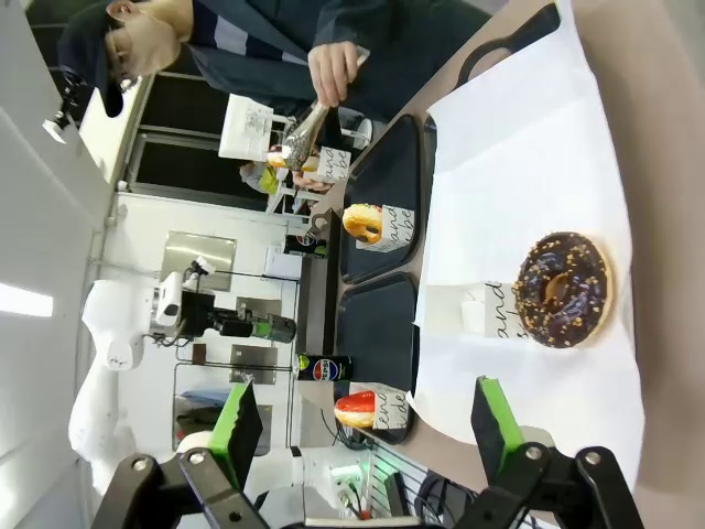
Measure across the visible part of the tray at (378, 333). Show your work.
Real span ~ 17.3 cm
Opposite edges: (377, 280), (377, 381)
Span in pixels = 381 - 280 = 101 px
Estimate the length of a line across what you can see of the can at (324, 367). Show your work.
Real span ~ 10.6 cm
Opposite edges: (296, 366), (351, 369)
Span in pixels = sqrt((351 - 296)**2 + (369 - 366)**2) = 55 px
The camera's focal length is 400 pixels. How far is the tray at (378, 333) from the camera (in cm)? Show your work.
Depth = focal length * real span / span in pixels = 400 * 17.3 / 101 = 68.5 cm
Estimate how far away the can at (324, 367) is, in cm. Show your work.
Depth = focal length * real span / span in pixels = 400 * 10.6 / 55 = 77.1 cm
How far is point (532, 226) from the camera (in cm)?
34.3
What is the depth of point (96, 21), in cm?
46.7
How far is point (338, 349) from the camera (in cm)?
85.9
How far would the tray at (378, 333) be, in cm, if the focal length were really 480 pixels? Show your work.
Depth = focal length * real span / span in pixels = 480 * 17.3 / 101 = 82.2 cm
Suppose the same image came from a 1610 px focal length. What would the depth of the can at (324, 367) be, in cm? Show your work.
Depth = focal length * real span / span in pixels = 1610 * 10.6 / 55 = 310.3 cm
